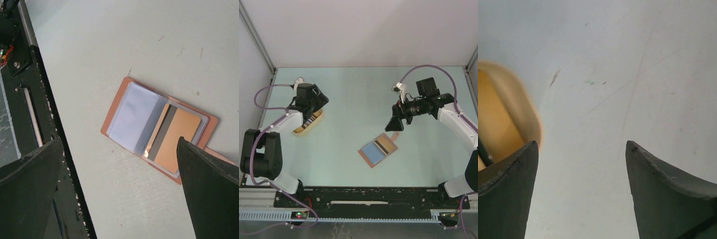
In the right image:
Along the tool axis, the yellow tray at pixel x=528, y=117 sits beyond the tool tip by 65 millimeters.
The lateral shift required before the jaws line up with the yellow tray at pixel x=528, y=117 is 57 millimeters left.
